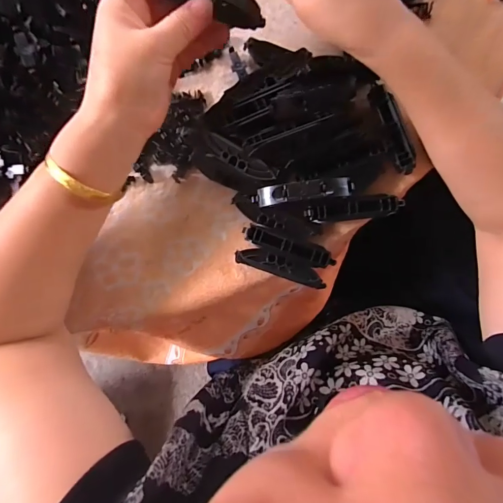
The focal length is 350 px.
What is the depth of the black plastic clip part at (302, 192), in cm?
28.6
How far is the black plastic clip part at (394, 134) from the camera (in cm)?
29.8
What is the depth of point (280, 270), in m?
0.296
